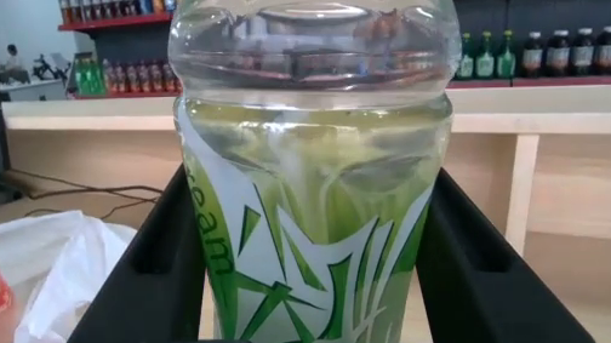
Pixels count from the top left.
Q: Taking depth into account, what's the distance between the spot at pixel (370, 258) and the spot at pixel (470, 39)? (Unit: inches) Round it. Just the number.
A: 70
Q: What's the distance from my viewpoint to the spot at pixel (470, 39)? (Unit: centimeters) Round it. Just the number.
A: 166
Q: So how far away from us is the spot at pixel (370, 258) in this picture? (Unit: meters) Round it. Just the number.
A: 0.09
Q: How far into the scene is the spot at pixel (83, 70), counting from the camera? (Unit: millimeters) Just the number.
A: 1856
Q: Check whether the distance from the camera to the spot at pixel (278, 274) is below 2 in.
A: no
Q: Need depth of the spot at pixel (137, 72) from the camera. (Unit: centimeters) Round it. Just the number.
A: 180
